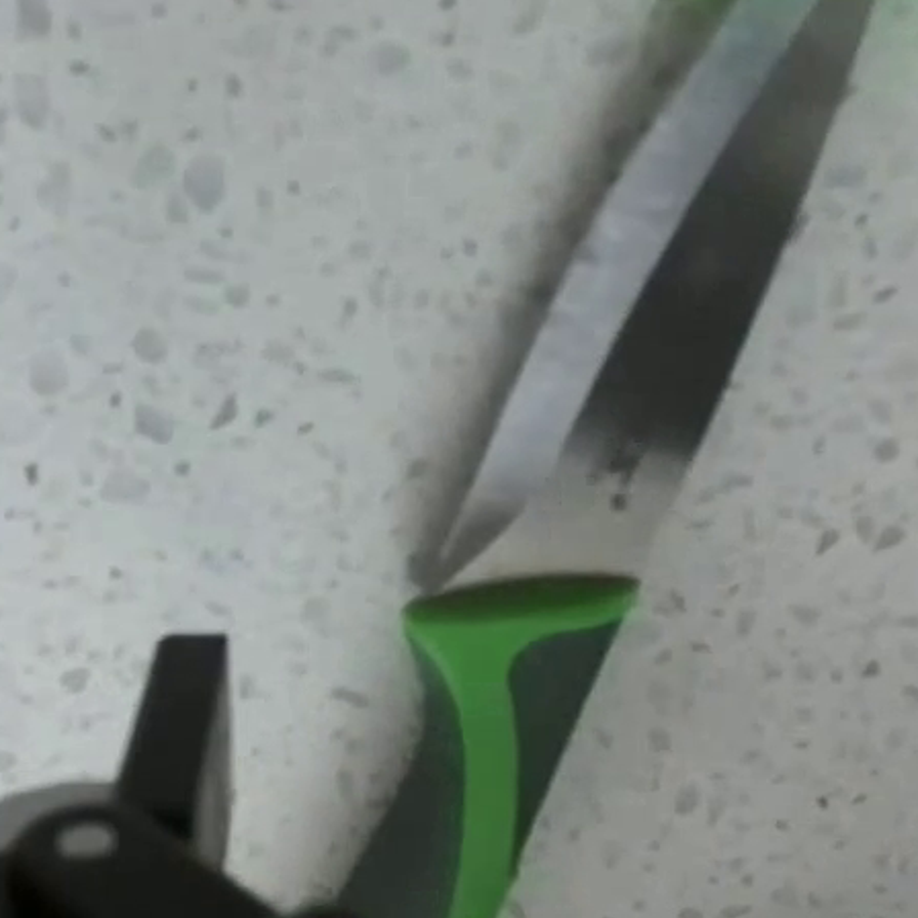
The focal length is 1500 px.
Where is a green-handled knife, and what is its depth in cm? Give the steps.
Pixel: (628, 365)
Edge pixels: (503, 409), (679, 486)
Span in the image = sqrt((679 - 503)^2 + (486 - 409)^2) = 192 px
Physical span: about 2.2 cm
Distance = focal length * physical span / span in the image = 1500 * 2.2 / 192 = 17.2 cm
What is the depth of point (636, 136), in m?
0.156
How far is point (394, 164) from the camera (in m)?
0.156
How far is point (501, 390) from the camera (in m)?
0.169
